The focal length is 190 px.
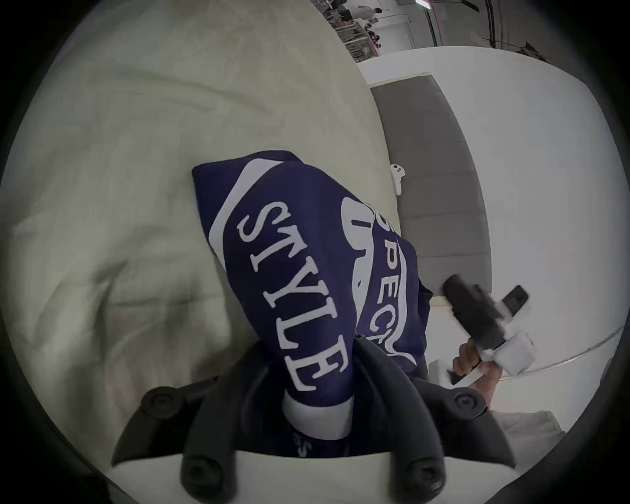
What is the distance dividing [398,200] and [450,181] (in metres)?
0.241

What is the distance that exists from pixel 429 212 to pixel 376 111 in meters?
0.516

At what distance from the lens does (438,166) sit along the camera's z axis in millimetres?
605

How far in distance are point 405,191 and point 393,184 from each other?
0.088 metres

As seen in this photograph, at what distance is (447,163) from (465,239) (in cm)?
31.6

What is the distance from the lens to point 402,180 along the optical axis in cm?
69.3

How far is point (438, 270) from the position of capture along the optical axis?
2.038 ft

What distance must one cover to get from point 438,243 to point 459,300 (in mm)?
543

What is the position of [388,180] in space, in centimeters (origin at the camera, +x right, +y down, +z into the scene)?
(24.6, -24.1, 56.6)

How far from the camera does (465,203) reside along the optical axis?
21.88 inches

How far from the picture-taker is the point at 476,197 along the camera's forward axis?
1.741 feet

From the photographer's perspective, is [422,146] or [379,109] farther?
[379,109]

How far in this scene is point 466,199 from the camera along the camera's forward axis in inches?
21.75

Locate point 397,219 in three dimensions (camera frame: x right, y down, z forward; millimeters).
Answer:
(302, -123, 640)

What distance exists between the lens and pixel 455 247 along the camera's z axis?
58.5cm

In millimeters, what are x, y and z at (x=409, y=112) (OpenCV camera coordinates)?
(452, -671, 648)

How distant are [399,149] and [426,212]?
1.007 feet

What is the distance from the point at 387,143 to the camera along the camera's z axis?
2.358 feet

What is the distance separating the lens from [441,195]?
23.88 inches
